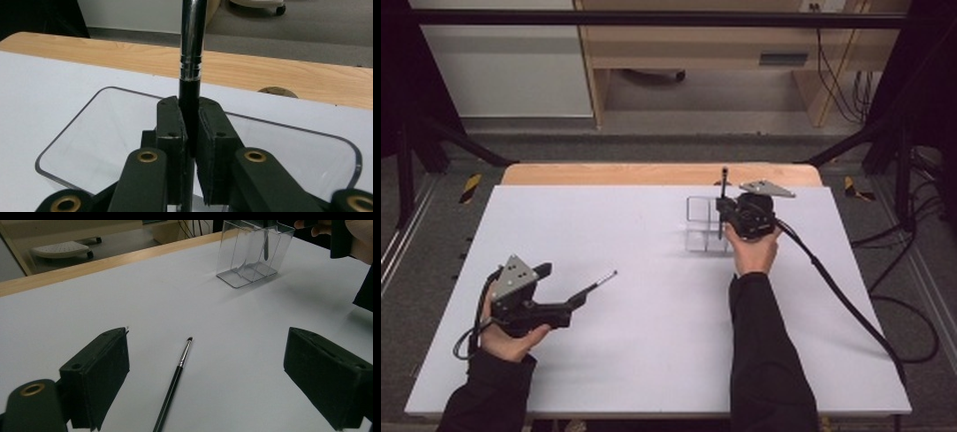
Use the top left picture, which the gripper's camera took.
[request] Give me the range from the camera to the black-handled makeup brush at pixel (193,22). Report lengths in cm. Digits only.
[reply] 8.3
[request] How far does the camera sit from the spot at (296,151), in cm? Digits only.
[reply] 12.1
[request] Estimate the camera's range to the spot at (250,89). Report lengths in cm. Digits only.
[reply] 30.9
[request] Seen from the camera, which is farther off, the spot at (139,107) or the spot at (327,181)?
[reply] spot at (139,107)
